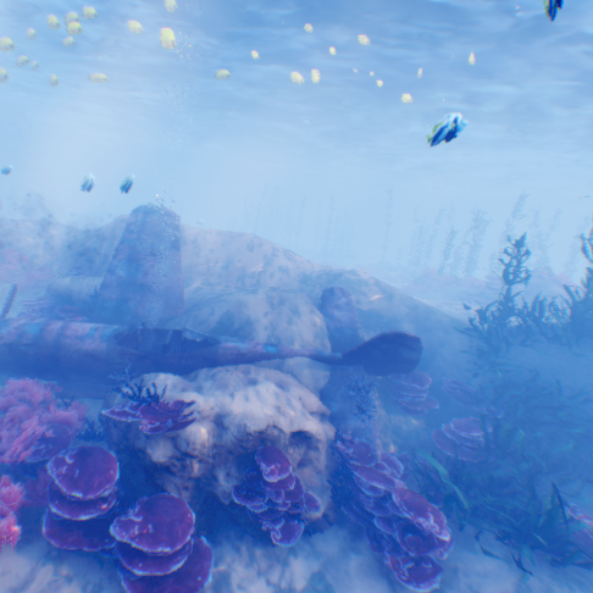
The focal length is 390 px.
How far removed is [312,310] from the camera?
1118 cm

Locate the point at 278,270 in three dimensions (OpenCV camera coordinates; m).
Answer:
(-0.75, -1.07, 15.33)

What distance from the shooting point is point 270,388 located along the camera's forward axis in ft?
27.1

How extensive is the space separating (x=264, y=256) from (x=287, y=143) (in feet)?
110

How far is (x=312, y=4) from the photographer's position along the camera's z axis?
48.6ft

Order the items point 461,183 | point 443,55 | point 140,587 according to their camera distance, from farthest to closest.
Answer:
point 461,183, point 443,55, point 140,587

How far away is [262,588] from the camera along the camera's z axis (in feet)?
21.6

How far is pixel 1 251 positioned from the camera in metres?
14.9

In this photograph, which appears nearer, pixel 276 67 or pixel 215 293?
pixel 215 293

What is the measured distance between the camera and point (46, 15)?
1819 cm

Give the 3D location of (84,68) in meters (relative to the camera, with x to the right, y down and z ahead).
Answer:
(-15.58, -16.74, 26.23)

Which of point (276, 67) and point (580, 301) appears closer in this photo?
point (580, 301)

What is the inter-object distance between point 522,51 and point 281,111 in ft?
61.1

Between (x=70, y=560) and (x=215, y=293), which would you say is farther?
(x=215, y=293)

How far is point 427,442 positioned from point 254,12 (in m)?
17.5

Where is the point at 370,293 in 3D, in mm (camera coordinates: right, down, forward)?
(2546, -159, 14166)

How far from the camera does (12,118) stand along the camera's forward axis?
4169 centimetres

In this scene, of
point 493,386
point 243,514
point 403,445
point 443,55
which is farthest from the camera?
point 443,55

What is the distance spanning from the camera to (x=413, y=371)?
10958 millimetres

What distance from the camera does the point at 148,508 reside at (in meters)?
6.20

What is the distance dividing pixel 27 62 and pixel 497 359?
19.2 m

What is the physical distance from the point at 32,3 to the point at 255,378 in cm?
2172

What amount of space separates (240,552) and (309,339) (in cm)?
486
